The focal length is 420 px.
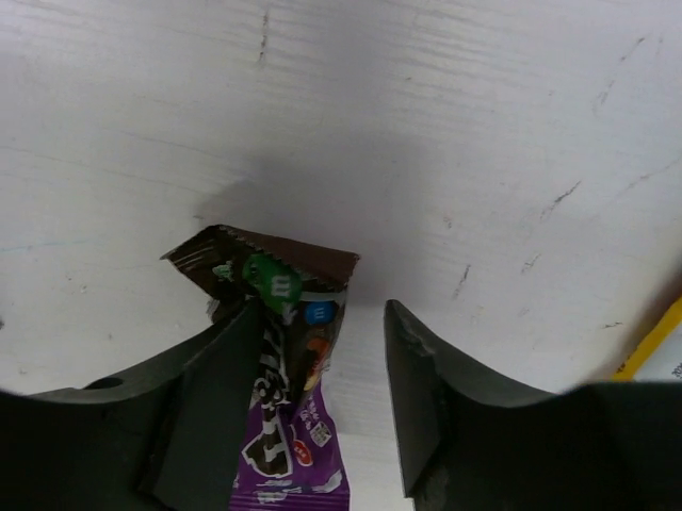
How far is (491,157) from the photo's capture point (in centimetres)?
13.3

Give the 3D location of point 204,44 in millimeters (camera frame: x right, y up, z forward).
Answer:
(-40, 63, 119)

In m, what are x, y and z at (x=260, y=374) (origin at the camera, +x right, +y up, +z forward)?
(-0.026, -0.037, 0.136)

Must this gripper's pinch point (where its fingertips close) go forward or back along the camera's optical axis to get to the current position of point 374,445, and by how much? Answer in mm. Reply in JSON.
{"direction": "forward", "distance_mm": 45}

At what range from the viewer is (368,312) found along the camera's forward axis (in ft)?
0.526

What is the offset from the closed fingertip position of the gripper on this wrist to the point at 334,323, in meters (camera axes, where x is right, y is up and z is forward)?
(0.004, -0.002, -0.020)

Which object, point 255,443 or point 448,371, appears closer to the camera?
point 448,371

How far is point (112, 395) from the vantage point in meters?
0.062

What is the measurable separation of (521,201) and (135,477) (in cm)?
13.0

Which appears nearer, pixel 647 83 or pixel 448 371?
pixel 448 371

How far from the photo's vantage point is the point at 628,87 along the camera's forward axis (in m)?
0.122

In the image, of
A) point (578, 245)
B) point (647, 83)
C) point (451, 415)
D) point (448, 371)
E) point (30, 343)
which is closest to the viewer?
point (451, 415)

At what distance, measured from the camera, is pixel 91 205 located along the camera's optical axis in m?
0.143

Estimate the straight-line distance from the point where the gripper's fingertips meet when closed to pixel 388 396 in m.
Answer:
0.058

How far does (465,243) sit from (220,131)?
90 millimetres

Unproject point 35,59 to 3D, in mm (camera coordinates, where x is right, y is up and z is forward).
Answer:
(-90, 60, 122)

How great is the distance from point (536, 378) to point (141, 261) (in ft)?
0.539

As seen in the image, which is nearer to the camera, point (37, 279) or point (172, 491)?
point (172, 491)

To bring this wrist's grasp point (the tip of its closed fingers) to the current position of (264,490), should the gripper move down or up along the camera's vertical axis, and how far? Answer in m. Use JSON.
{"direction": "down", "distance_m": 0.065}

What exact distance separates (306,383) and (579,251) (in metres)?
0.106

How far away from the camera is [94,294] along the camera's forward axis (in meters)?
0.159

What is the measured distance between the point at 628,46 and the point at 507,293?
8.5 cm

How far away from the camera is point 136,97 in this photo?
12.6 centimetres

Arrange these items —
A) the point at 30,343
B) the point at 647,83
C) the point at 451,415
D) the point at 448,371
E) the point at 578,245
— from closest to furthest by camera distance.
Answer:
the point at 451,415 < the point at 448,371 < the point at 647,83 < the point at 578,245 < the point at 30,343

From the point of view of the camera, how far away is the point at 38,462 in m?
0.042

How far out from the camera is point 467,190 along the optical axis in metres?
0.138

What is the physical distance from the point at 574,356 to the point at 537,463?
0.148 m
